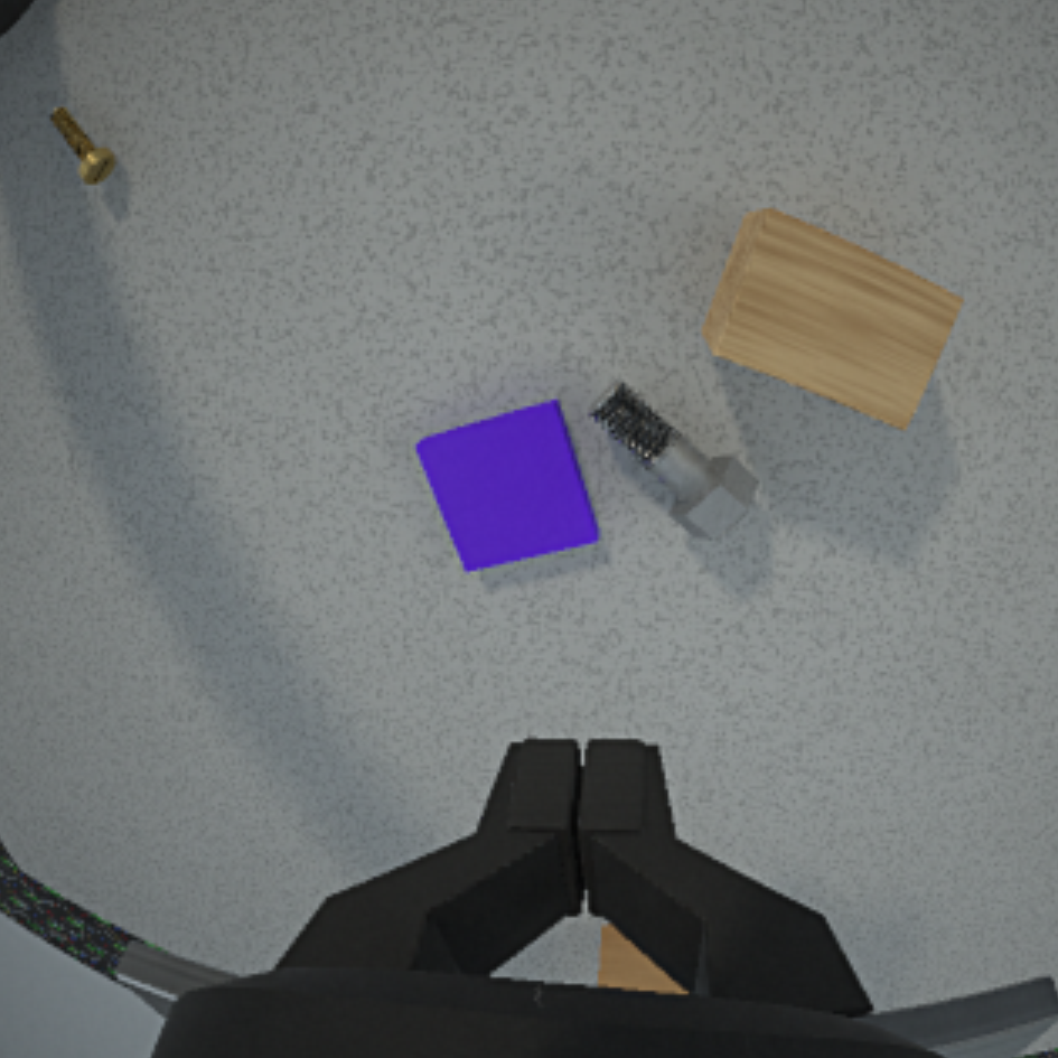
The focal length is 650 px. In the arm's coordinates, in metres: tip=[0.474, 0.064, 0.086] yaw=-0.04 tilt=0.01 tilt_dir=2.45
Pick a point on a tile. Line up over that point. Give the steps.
Tile: at (508, 488)
Going straight down, the gripper lands at: (621, 474)
Error right in the picture ≈ -0.037 m
Error up in the picture ≈ 0.000 m
Picture right, in the arm's axes = (cos(yaw), sin(yaw)) = (cos(-0.04), sin(-0.04)) = (0.999, -0.040)
Picture up, in the arm's axes = (-sin(yaw), cos(yaw)) = (0.040, 0.999)
Move = error right × picture right + error up × picture up = -0.037 × (0.999, -0.040) + 0.000 × (0.040, 0.999) = (-0.037, 0.001) m
Target = tip + move = (0.474, 0.064) + (-0.037, 0.001) = (0.437, 0.065) m
Distance to move = √((-0.037)² + 0.001²) = 0.037 m
Lined up before the move (within 0.02 m)? 0.037 ≥ 0.02, so no
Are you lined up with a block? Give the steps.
Block: at (827, 317)
Going straight down, the gripper lands at: (621, 474)
Error right in the picture ≈ 0.055 m
Error up in the picture ≈ 0.059 m
Picture right, in the arm's axes = (cos(yaw), sin(yaw)) = (cos(-0.04), sin(-0.04)) = (0.999, -0.040)
Picture up, in the arm's axes = (-sin(yaw), cos(yaw)) = (0.040, 0.999)
Move = error right × picture right + error up × picture up = 0.055 × (0.999, -0.040) + 0.059 × (0.040, 0.999) = (0.057, 0.057) m
Target = tip + move = (0.474, 0.064) + (0.057, 0.057) = (0.531, 0.121) m
Distance to move = √(0.057² + 0.057²) = 0.081 m
Lined up (within 0.02 m)? 0.081 ≥ 0.02, so no
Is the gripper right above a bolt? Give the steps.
Bolt: at (680, 465)
Going straight down, the gripper lands at: (621, 474)
Error right in the picture ≈ 0.020 m
Error up in the picture ≈ 0.011 m
Picture right, in the arm's axes = (cos(yaw), sin(yaw)) = (cos(-0.04), sin(-0.04)) = (0.999, -0.040)
Picture up, in the arm's axes = (-sin(yaw), cos(yaw)) = (0.040, 0.999)
Move = error right × picture right + error up × picture up = 0.020 × (0.999, -0.040) + 0.011 × (0.040, 0.999) = (0.020, 0.010) m
Target = tip + move = (0.474, 0.064) + (0.020, 0.010) = (0.494, 0.074) m
Distance to move = √(0.020² + 0.010²) = 0.022 m
Lined up (within 0.02 m)? 0.022 ≥ 0.02, so no
